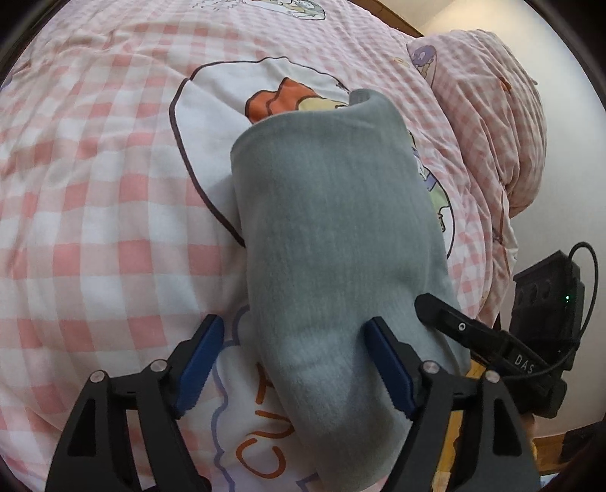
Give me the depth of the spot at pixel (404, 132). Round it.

0.13 metres.

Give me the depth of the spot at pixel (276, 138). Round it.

0.09 metres.

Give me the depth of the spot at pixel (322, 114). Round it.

0.10 metres.

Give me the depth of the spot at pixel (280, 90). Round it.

0.17 metres.

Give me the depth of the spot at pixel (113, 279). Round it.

0.08 metres.

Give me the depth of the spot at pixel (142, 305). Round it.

0.08 metres.

